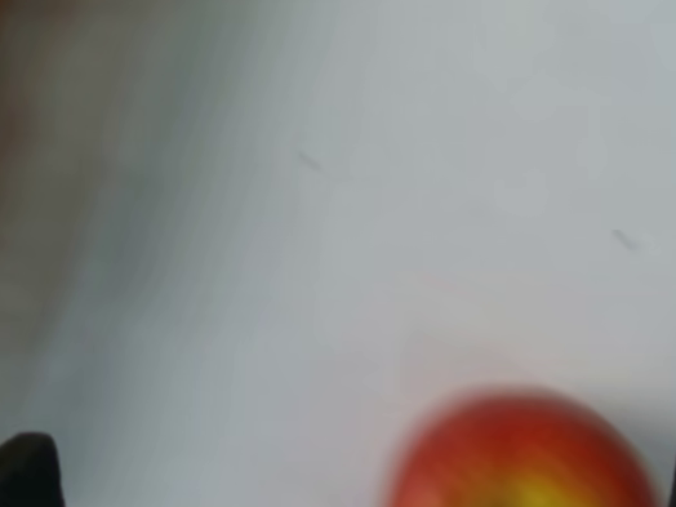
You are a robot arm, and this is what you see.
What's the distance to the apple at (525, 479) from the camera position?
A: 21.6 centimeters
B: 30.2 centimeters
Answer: A: 21.6 centimeters
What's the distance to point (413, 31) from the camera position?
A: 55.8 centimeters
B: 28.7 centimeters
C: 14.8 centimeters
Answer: B: 28.7 centimeters
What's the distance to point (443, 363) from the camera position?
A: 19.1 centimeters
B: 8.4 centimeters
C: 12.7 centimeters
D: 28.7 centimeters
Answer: D: 28.7 centimeters
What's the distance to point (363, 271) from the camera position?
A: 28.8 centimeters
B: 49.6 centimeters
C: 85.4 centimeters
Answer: A: 28.8 centimeters
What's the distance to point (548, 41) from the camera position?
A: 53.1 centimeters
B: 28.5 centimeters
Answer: B: 28.5 centimeters
